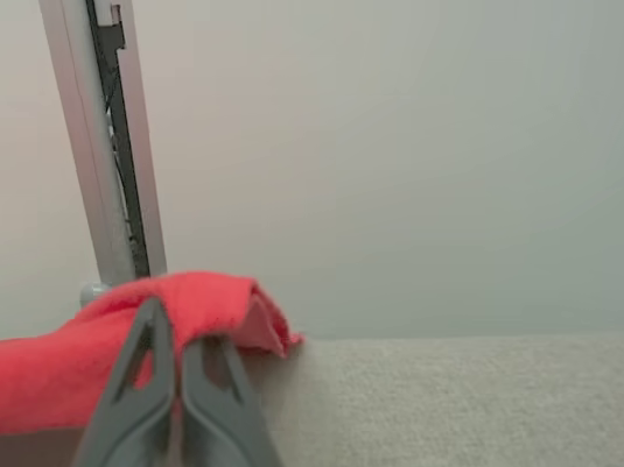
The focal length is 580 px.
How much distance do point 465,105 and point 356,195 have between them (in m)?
0.114

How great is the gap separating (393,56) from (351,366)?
306mm

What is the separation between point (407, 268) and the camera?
59.0 cm

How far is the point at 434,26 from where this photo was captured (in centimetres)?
49.5

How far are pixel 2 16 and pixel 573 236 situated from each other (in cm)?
54.0

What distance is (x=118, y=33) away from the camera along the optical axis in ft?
1.547

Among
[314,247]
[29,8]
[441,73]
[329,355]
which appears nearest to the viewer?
[329,355]

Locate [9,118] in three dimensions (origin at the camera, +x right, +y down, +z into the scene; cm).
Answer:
(-26.8, -10.7, 47.9)

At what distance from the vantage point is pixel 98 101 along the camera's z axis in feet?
1.628

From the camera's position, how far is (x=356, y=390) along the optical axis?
0.258m

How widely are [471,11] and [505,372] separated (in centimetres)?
31.9

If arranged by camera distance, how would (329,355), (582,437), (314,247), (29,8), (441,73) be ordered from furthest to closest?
(314,247), (441,73), (29,8), (329,355), (582,437)

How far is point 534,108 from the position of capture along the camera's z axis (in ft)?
1.746

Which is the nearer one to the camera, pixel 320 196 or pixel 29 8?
pixel 29 8

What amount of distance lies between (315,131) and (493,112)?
5.76 inches

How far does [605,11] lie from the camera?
1.648 ft

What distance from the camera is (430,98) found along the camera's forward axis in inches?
20.46

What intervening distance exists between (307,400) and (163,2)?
35.6 cm

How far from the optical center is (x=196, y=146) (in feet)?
1.700

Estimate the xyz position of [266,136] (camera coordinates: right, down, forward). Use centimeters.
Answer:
(-4.2, -8.6, 52.0)

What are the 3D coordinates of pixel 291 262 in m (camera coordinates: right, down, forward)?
(-0.022, 0.028, 0.579)

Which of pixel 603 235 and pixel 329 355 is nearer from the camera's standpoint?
pixel 329 355
